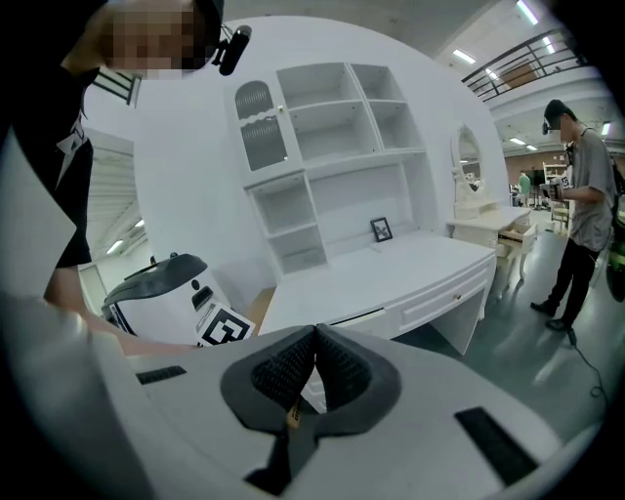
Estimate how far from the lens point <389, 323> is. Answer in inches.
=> Approx. 16.7 inches
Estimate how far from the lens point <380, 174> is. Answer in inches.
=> Approx. 35.4 inches
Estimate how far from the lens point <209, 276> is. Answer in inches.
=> Approx. 29.6 inches
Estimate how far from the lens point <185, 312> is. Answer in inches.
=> Approx. 20.1 inches
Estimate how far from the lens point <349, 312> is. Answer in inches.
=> Approx. 16.5 inches
